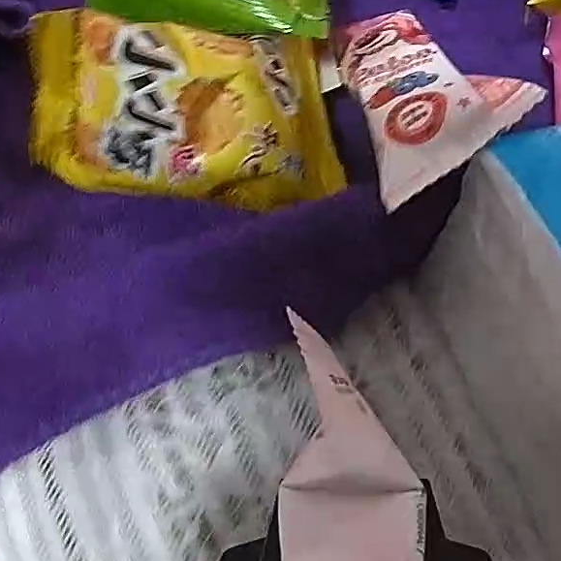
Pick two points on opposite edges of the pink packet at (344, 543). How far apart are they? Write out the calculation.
Physical size: about 2.1 cm
Edge pixels: (280, 541), (424, 547)
Apparent size = sqrt((424 - 280)^2 + (547 - 541)^2) = 144 px
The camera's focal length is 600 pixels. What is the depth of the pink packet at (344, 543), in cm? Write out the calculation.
Distance from the camera = focal length * physical size / apparent size = 600 * 2.1 / 144 = 8.8 cm
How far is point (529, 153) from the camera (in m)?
0.10
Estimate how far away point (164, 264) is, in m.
0.11
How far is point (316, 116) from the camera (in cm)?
15.3
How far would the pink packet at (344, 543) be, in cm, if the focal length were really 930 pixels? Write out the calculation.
Distance from the camera = focal length * physical size / apparent size = 930 * 2.1 / 144 = 13.6 cm
